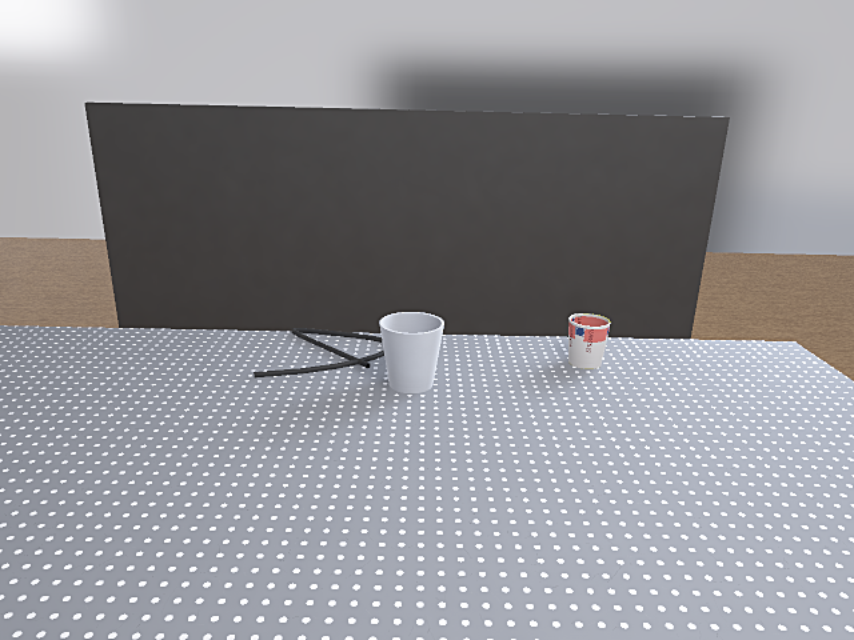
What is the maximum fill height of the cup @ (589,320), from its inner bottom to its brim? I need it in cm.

6 cm

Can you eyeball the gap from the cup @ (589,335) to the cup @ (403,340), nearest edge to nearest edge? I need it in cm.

17 cm

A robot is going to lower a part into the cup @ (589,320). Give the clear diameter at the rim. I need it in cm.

5 cm

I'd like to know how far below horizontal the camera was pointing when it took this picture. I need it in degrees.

20 deg

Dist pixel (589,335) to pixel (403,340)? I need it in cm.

24 cm

